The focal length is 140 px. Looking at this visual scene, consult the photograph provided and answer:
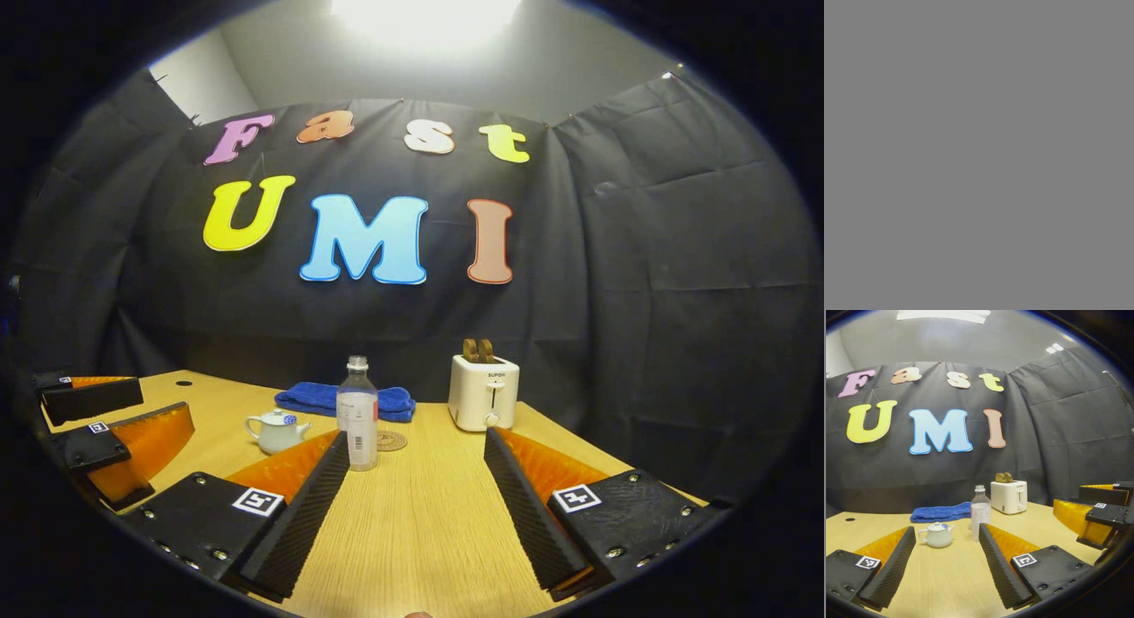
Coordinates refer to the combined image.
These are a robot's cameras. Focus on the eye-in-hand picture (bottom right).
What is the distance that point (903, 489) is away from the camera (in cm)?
65.7

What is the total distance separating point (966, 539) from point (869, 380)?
140.0 cm

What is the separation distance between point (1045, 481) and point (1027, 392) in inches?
34.19

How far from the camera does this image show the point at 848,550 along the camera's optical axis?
0.18 m

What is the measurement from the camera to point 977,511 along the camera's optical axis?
38.3 centimetres

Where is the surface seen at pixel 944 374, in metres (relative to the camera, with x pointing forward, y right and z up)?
(0.898, -0.228, 0.858)

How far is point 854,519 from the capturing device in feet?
1.38

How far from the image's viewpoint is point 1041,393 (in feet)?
2.98

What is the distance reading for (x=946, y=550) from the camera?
1.047 ft

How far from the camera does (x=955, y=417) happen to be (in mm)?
846

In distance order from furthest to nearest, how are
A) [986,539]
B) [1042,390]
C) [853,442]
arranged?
[1042,390], [853,442], [986,539]

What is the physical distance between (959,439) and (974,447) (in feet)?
0.38

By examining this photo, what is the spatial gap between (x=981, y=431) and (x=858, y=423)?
838 mm

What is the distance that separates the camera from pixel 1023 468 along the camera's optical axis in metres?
0.99

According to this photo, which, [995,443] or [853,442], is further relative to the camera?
[995,443]

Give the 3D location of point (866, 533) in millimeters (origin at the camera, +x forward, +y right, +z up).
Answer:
(318, -409, -311)

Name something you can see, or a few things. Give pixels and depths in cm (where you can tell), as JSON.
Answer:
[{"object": "wooden table", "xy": [944, 588]}, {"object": "folded blue cloth", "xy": [941, 512], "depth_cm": 61.2}, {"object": "clear water bottle", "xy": [980, 512]}, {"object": "small white teapot", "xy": [937, 535], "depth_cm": 33.3}]

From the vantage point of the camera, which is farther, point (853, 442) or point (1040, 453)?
point (1040, 453)
